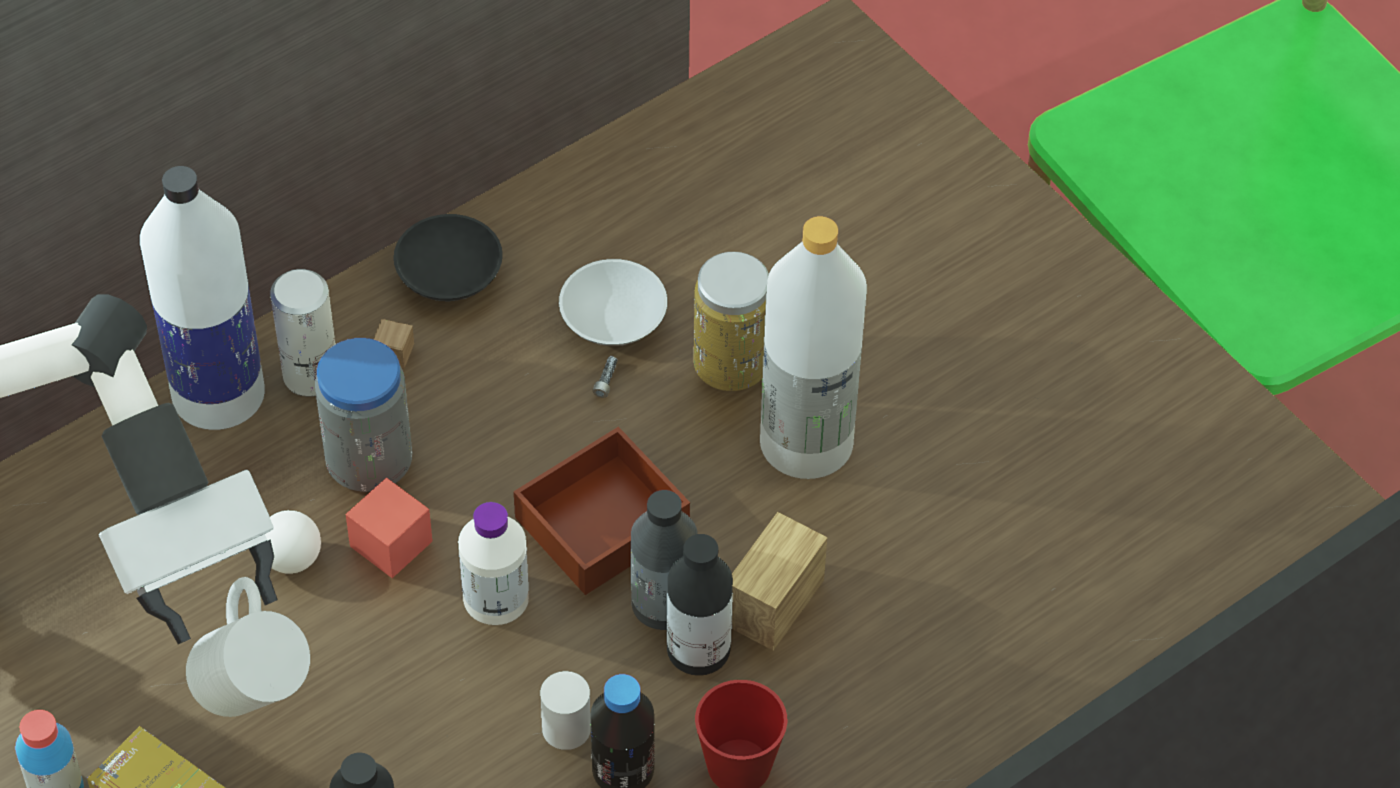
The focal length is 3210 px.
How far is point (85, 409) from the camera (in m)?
3.502
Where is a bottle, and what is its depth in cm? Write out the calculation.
Location: (622, 735)
Endpoints: (591, 731), (653, 731)
Span in the image = 653 - 591 = 62 px
Physical span: about 5.3 cm
Depth = focal length * physical span / span in the image = 3210 * 5.3 / 62 = 274.4 cm
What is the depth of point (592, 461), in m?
2.981
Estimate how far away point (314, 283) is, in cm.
295.7
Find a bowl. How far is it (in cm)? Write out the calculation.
Location: (448, 257)
Endpoints: (393, 257), (501, 257)
Span in the image = 501 - 393 = 108 px
Physical span: about 10.5 cm
Depth = focal length * physical span / span in the image = 3210 * 10.5 / 108 = 312.1 cm
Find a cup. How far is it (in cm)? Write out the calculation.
Location: (740, 732)
Endpoints: (698, 734), (783, 734)
Span in the image = 783 - 698 = 85 px
Physical span: about 7.4 cm
Depth = focal length * physical span / span in the image = 3210 * 7.4 / 85 = 279.5 cm
